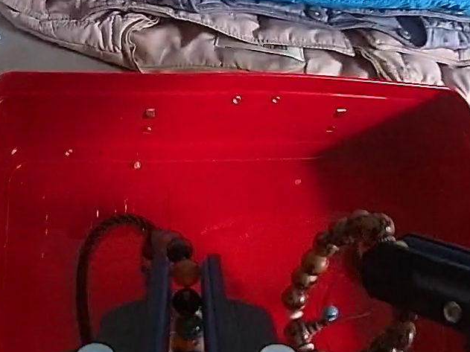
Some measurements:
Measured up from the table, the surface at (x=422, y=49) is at 3.4 centimeters.
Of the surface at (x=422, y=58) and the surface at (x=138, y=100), the surface at (x=422, y=58) is lower.
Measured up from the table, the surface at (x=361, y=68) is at 1.8 centimeters.
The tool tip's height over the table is 7.7 centimeters.
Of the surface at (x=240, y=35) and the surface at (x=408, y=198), the surface at (x=408, y=198) is lower.
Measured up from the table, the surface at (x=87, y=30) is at 1.5 centimeters.
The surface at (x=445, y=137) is 4.5 centimeters above the table.
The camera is 20.2 centimeters above the table.
